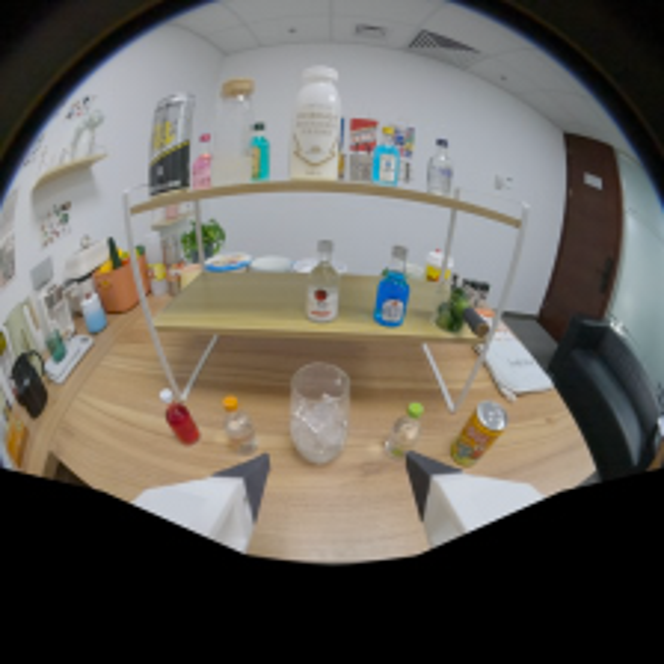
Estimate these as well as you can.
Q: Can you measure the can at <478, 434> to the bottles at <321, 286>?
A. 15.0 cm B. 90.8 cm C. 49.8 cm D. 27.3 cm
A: D.
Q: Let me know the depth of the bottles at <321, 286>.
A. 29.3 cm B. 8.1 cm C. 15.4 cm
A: A.
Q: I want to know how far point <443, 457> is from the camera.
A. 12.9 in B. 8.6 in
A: A.
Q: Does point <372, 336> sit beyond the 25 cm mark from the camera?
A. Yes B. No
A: A.
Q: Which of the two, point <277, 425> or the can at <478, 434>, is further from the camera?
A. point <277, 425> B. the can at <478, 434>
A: A.
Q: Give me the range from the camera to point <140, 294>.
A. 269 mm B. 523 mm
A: A.
